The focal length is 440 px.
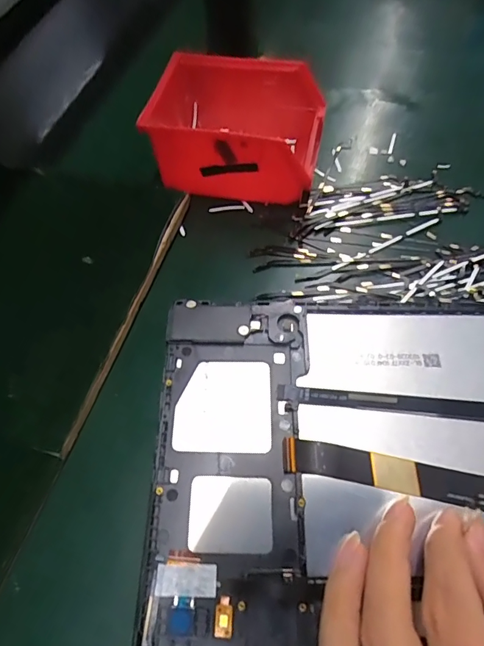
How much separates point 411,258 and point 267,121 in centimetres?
19.1

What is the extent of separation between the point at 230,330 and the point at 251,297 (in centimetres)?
14.1

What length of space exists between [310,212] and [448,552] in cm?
29.7

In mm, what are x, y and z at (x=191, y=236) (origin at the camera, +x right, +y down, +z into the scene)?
(-44, -75, 380)

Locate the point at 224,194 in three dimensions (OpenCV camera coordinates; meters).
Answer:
(-0.016, -0.115, 0.392)

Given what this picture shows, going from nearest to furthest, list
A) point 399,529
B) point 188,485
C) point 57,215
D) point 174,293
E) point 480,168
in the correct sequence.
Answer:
point 399,529, point 188,485, point 174,293, point 57,215, point 480,168

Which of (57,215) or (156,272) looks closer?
(156,272)

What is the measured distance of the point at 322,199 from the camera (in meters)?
0.39

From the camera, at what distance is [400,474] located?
177 millimetres

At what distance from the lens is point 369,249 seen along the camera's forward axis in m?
0.36

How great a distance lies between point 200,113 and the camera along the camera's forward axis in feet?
1.41

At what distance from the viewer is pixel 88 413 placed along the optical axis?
0.943 ft

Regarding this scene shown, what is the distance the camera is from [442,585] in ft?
0.44

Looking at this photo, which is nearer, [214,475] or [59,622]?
[214,475]

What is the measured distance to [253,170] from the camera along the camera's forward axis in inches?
14.19

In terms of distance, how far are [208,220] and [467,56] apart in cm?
40.7

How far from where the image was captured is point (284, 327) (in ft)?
0.69

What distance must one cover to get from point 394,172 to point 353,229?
0.08 meters

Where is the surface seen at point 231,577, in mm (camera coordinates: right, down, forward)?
(-4, 92, 155)

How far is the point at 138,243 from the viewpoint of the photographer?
0.36 metres

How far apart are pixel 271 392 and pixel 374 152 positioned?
12.70 inches

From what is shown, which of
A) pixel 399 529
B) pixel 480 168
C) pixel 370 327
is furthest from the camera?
pixel 480 168

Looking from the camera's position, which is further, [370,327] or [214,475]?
[370,327]
